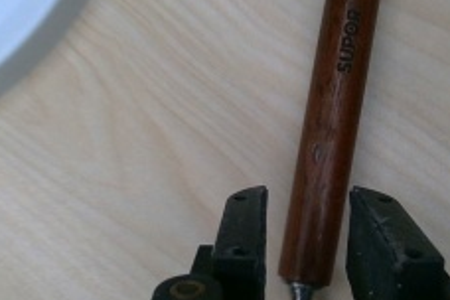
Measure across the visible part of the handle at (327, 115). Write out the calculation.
True span ≈ 1.6 cm
Edges: (307, 112), (357, 121)
Apparent span = √((357 - 307)² + (121 - 112)²) = 51 px
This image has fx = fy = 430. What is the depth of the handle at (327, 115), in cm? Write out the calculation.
Depth = focal length × true span / apparent span = 430 × 1.6 / 51 = 13.5 cm
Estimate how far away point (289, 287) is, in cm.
14.9
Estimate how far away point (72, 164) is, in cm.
15.4
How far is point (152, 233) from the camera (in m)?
0.152
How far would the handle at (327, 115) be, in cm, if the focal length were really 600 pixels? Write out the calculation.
Depth = focal length × true span / apparent span = 600 × 1.6 / 51 = 18.8 cm
